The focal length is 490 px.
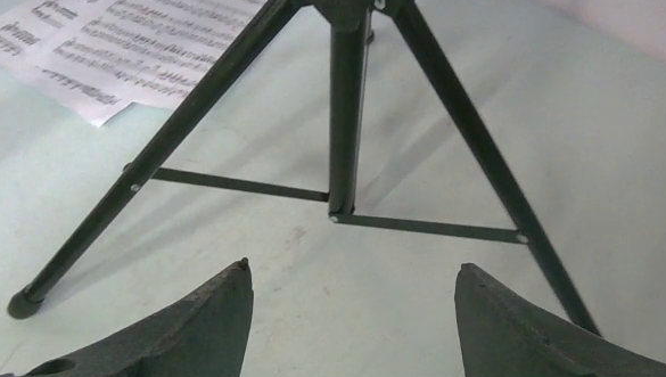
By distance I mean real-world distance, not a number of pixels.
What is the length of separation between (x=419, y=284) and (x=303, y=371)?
109 millimetres

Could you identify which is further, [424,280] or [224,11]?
[224,11]

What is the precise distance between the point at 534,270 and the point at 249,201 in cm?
24.0

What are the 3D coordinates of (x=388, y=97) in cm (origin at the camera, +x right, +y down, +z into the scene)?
(5.6, -9.0, 49.5)

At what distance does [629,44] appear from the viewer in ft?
1.80

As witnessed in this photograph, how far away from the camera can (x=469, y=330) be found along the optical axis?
4.97 inches

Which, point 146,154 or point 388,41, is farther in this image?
point 388,41

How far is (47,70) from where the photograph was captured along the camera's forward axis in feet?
1.67

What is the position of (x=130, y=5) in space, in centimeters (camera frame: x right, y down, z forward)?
(-22.8, -20.6, 57.7)

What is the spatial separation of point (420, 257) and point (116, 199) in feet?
0.73

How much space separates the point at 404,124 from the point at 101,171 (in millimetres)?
276

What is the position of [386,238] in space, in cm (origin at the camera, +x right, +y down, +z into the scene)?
(4.4, 4.1, 39.8)

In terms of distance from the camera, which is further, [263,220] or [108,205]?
[263,220]

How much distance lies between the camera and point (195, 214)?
41.1 centimetres

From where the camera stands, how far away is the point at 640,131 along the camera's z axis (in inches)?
18.52

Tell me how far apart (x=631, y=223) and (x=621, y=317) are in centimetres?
9.2

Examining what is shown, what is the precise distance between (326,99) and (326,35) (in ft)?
0.33

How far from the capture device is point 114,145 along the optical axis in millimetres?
453

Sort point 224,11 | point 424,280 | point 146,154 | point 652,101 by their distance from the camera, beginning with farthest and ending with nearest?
point 224,11 → point 652,101 → point 424,280 → point 146,154

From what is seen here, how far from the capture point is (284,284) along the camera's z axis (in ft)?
1.23

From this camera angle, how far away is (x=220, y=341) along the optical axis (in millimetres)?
113

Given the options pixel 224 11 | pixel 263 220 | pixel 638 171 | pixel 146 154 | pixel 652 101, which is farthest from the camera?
pixel 224 11

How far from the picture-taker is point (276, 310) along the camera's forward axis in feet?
1.18
